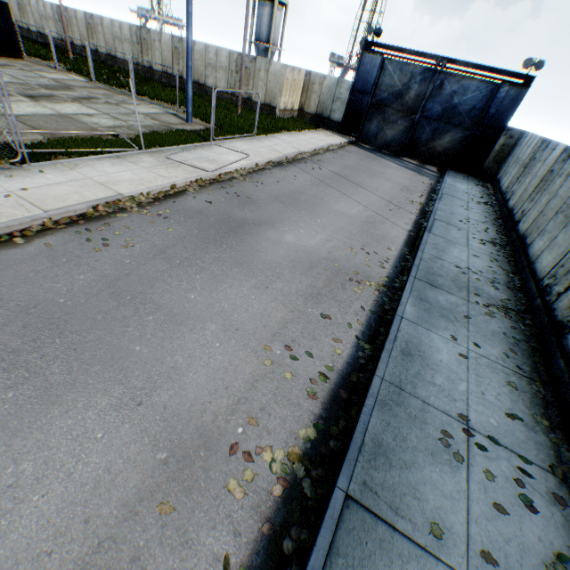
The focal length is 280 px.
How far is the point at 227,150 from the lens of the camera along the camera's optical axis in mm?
13281

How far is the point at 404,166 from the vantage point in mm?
19922

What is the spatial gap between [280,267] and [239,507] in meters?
4.79

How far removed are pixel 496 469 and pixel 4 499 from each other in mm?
5743

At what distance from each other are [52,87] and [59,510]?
2144 cm

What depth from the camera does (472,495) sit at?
3537mm

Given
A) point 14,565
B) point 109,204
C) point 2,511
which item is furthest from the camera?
point 109,204

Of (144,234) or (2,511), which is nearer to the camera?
(2,511)

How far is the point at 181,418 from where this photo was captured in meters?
3.74

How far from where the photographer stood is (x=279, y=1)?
1356 inches

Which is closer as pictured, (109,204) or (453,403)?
(453,403)

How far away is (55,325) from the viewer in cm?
443

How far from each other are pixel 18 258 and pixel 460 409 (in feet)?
27.0

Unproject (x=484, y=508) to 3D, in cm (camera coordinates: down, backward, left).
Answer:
(271, -344, -240)

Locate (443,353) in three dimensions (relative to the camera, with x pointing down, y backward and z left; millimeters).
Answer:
(1304, -5453, -3025)

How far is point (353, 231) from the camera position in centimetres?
952

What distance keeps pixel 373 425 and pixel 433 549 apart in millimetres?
1331

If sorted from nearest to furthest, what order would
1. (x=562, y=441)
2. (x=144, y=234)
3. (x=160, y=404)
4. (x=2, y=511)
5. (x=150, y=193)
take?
(x=2, y=511) → (x=160, y=404) → (x=562, y=441) → (x=144, y=234) → (x=150, y=193)

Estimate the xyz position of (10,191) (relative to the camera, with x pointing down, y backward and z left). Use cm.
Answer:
(-221, -675, 651)

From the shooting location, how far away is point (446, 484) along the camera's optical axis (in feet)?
11.8

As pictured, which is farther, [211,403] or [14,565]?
[211,403]

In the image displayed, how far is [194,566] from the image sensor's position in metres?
2.71

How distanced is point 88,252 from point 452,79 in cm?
2423
